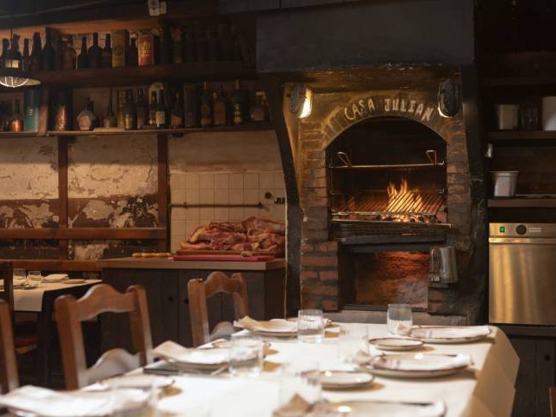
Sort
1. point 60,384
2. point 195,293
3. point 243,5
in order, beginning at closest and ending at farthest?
point 195,293, point 243,5, point 60,384

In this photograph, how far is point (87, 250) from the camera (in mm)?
6912

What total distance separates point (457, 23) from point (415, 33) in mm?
260

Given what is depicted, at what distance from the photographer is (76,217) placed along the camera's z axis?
6.97m

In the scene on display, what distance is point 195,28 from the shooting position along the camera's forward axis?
6572mm

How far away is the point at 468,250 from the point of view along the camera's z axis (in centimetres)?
540

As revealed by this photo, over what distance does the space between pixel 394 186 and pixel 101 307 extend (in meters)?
3.55

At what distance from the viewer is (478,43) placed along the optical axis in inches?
203

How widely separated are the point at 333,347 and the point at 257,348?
714mm

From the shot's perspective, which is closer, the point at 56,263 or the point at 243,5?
the point at 243,5

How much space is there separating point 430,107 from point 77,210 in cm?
333

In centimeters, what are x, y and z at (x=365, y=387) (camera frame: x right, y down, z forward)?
(25, 52, 223)

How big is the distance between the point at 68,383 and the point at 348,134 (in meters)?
3.95

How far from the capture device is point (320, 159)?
5778 mm

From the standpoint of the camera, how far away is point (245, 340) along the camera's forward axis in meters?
2.41

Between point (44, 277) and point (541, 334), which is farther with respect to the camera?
point (44, 277)

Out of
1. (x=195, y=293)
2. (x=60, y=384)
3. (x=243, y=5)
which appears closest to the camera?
(x=195, y=293)

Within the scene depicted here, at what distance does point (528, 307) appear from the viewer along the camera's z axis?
17.2 ft

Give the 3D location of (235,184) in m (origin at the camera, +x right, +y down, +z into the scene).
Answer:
(-0.36, -0.20, 6.53)

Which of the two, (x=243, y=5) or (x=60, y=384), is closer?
(x=243, y=5)

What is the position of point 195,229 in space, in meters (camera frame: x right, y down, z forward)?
(-0.71, 0.18, 6.58)

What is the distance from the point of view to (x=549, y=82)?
17.5ft

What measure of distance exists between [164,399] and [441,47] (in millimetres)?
3382
